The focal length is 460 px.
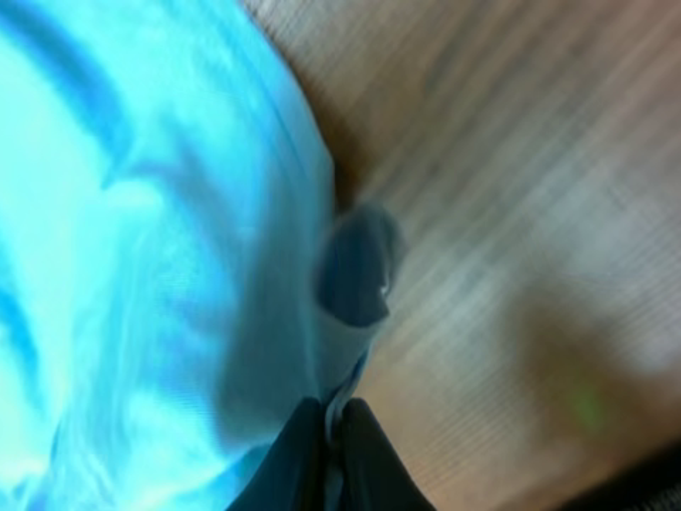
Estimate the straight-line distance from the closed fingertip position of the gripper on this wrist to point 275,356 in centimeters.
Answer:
9.6

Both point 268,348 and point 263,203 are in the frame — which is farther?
point 268,348

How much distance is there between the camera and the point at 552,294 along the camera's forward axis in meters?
0.184

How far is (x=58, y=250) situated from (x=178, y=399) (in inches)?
3.09

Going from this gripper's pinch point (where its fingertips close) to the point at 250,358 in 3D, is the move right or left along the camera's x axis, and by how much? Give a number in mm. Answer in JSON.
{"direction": "left", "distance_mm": 35}

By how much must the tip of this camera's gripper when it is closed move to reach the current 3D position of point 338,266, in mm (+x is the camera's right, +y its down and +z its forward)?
(1, -30, 86)

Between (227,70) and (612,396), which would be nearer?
(227,70)

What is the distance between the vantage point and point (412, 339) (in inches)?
7.77

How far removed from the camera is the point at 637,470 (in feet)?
0.674

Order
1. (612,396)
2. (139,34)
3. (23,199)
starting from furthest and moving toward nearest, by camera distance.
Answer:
(612,396) > (23,199) > (139,34)

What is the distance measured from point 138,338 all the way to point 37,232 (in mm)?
58

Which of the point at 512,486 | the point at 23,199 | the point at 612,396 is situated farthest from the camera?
the point at 512,486

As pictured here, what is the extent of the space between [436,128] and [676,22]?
7.6cm

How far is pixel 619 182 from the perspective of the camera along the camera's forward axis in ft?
0.533

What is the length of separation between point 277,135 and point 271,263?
0.048 meters

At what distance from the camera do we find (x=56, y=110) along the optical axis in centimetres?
15.7

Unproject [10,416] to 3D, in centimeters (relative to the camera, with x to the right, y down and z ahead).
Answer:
(-16.3, 8.0, 22.2)

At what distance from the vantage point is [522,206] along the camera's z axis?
0.552 feet

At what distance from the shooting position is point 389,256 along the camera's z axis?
180mm

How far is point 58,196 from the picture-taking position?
0.172m

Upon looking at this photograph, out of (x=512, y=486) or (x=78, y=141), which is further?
(x=512, y=486)

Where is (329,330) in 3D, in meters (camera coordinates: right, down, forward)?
(-0.004, 0.031, 0.190)

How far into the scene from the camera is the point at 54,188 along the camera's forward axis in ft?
0.558

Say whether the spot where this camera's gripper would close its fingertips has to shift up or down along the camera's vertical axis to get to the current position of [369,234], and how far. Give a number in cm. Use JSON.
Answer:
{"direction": "up", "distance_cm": 4.2}

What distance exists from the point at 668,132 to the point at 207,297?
17.3 centimetres

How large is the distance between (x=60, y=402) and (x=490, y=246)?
0.683ft

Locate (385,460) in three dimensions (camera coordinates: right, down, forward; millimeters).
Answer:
(6, 29, 66)
